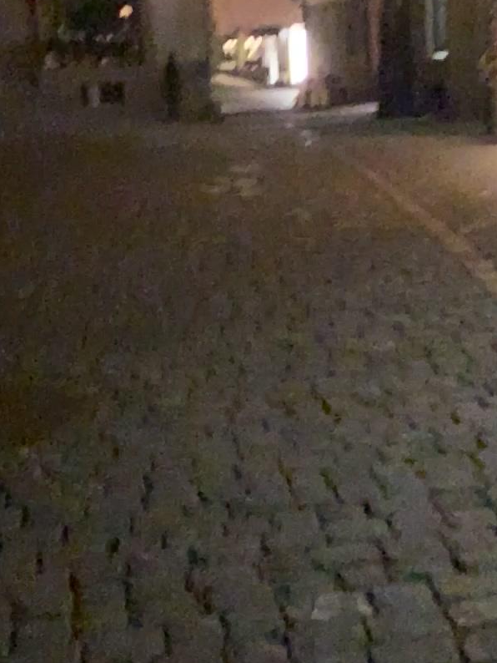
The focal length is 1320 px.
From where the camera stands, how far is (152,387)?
15.6 feet

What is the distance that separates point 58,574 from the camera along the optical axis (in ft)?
10.9

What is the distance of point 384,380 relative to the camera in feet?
15.3

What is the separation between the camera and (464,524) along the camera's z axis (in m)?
3.44

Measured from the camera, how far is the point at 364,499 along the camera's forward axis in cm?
365

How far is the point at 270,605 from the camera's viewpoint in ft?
10.1
